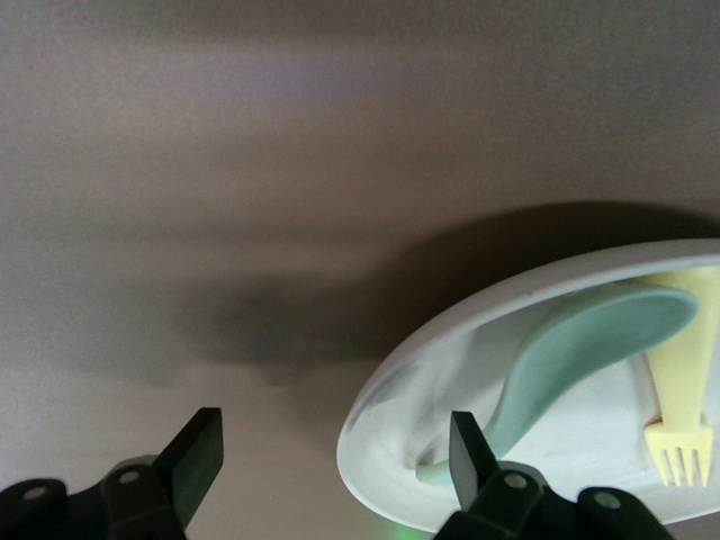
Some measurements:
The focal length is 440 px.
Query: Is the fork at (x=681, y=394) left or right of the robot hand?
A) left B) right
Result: B)
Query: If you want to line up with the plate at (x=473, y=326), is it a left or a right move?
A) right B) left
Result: A)
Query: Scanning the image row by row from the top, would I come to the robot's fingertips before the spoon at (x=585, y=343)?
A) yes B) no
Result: B)
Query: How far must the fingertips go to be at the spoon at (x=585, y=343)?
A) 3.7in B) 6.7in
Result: A)
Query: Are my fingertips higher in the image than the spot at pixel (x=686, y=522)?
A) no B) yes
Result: B)
